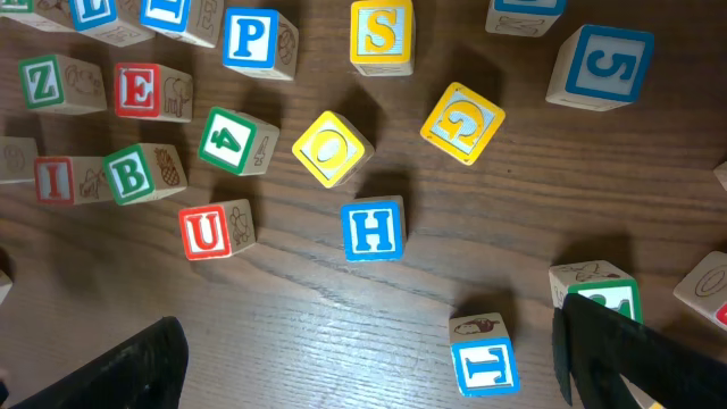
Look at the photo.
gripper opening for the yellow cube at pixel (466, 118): 3.0cm
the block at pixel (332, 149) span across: 3.3cm
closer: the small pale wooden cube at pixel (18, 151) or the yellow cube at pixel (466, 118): the yellow cube
